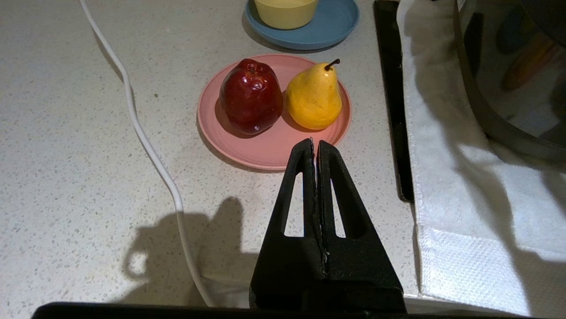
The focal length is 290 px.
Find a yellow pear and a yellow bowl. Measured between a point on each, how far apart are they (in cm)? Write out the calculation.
Yellow pear: pixel (313, 90), depth ≈ 33.0 cm
Yellow bowl: pixel (285, 14), depth ≈ 46.5 cm
Gap in the image plane ≈ 16.0 cm
Depth gap = 46.5 - 33.0 = 13.5 cm
Straight-line distance = √(gap in the image plane² + depth gap²) = √(16.0² + 13.5²) = 20.9 cm
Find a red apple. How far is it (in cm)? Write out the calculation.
Location: (250, 90)
Opposite edges: (235, 67), (269, 127)
Span in the image = √((269 - 235)² + (127 - 67)²) = 69 px
Real span ≈ 7.9 cm
Depth = focal length × real span / span in the image = 290 × 7.9 / 69 = 33.2 cm
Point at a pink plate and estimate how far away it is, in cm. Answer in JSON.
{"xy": [260, 151], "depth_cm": 36.3}
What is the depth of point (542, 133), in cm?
30.7
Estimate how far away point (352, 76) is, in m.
0.45
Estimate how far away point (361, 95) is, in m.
0.43
